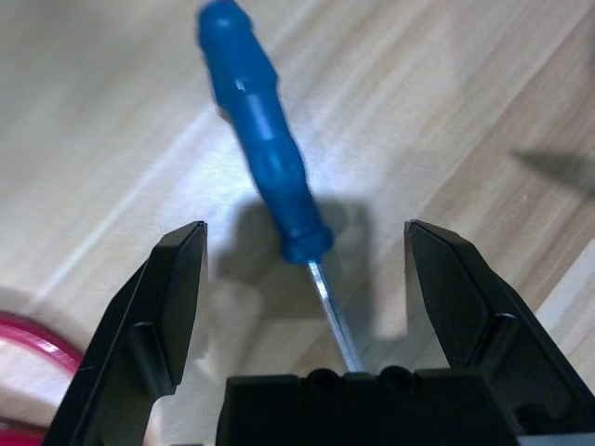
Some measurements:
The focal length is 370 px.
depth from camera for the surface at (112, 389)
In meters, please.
~0.069 m.
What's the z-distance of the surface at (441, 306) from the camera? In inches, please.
~4.3 in.
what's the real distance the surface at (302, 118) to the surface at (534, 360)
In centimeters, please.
~11.5 cm.
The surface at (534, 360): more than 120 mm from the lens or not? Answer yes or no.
No.
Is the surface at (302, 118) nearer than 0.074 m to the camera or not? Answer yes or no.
No.
